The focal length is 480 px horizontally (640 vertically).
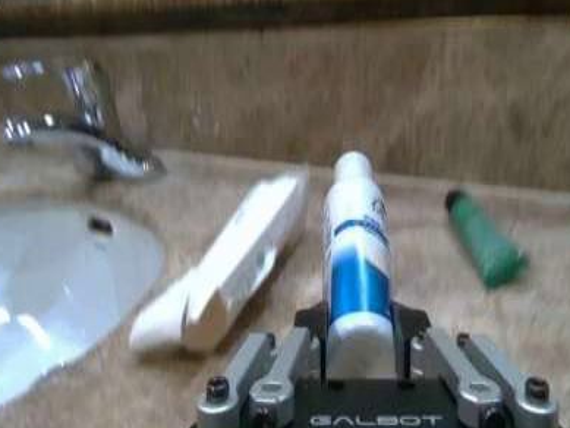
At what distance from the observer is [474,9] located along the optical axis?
43.5 cm

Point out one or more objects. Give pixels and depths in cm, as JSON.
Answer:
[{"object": "white tube", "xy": [356, 251], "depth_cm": 23.3}]

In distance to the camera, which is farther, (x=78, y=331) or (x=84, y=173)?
(x=84, y=173)

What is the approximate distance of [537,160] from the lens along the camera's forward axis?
443 millimetres

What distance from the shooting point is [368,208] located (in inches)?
10.19

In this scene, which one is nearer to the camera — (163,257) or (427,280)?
(427,280)

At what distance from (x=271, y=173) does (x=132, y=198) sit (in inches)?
6.60

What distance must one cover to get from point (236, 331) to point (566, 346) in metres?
0.226

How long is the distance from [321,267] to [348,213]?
156mm

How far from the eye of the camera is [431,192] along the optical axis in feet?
1.607

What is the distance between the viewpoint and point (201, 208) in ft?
1.789

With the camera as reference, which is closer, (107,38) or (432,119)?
(432,119)

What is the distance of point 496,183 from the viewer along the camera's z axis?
1.541 ft

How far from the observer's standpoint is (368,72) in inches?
20.03

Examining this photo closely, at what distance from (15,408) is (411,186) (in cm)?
37.3

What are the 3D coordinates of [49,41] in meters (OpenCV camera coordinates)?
(-0.362, -0.201, 0.763)

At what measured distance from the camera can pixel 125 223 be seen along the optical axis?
0.591m

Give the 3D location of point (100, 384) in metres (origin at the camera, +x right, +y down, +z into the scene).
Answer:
(-0.122, 0.085, 0.338)
